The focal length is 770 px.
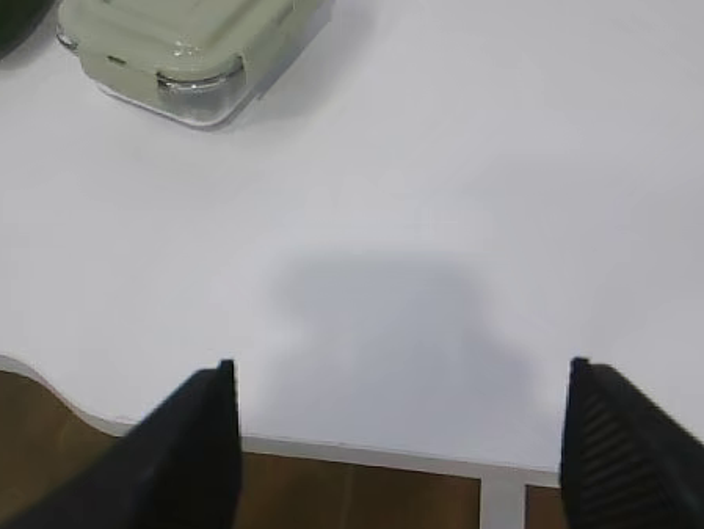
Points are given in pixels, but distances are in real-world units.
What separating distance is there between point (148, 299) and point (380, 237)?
11.5cm

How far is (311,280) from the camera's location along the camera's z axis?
1.229ft

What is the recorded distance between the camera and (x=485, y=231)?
393 mm

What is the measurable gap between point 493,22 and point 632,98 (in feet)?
0.336

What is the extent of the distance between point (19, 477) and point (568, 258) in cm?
100.6

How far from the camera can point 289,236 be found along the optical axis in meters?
0.389

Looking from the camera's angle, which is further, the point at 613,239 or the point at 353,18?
the point at 353,18

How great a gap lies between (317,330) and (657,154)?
8.68 inches

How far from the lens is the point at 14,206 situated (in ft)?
1.300

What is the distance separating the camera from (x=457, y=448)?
328mm

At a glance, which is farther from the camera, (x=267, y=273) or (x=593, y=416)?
(x=267, y=273)

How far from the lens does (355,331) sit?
35.9 centimetres

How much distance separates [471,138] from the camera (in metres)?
0.430

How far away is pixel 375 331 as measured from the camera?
35.9cm

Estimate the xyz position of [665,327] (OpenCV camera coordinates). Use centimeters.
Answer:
(15.0, 3.0, 36.1)

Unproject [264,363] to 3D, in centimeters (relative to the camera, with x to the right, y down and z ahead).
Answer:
(-3.9, 4.4, 34.9)

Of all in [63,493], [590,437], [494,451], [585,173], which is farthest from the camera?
[585,173]

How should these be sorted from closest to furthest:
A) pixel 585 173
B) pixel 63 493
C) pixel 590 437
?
1. pixel 63 493
2. pixel 590 437
3. pixel 585 173

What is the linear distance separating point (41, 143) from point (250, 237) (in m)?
0.128

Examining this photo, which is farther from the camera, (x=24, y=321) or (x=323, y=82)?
(x=323, y=82)

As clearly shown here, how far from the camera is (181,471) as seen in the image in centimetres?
9.4

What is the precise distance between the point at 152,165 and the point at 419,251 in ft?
0.486

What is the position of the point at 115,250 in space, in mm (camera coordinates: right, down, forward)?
(-114, -7, 382)
